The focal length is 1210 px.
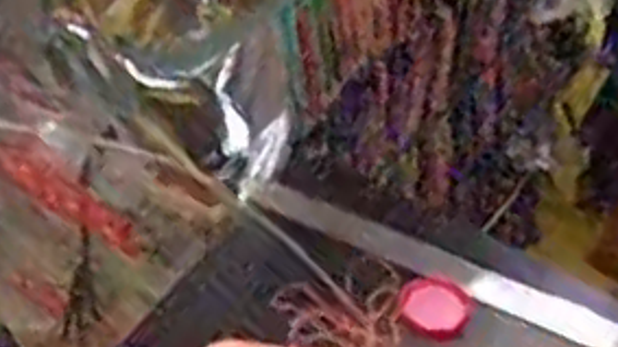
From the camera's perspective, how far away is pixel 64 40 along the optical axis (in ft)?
3.458

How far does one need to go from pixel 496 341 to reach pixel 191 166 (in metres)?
0.296

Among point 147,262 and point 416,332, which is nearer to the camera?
point 416,332

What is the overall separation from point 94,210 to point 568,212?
33.64 inches

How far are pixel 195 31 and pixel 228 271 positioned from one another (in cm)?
24.7

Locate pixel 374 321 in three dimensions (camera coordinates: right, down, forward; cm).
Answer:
(5.1, 11.7, 97.4)

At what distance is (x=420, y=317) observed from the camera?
0.984 metres

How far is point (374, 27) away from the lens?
3.841ft

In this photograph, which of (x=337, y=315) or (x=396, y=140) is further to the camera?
(x=396, y=140)

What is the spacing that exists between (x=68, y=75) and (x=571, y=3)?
0.670 m

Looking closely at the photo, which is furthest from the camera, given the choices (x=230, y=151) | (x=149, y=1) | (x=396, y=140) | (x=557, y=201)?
(x=557, y=201)

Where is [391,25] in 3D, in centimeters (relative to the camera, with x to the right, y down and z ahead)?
(8.1, -14.6, 120.0)

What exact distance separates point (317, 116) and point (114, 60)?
0.223m

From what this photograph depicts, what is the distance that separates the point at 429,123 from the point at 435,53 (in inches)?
3.35

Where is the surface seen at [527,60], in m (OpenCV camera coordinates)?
(0.270, -0.142, 1.532)

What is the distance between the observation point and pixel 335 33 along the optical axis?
3.703 feet

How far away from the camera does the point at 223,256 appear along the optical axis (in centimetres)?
109.9

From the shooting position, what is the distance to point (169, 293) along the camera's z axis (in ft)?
3.700

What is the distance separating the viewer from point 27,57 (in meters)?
1.152

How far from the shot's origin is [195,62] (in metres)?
0.997

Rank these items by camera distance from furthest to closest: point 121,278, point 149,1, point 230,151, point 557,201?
point 557,201
point 121,278
point 230,151
point 149,1

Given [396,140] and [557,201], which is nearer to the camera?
[396,140]

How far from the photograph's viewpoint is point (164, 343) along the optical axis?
45.40 inches
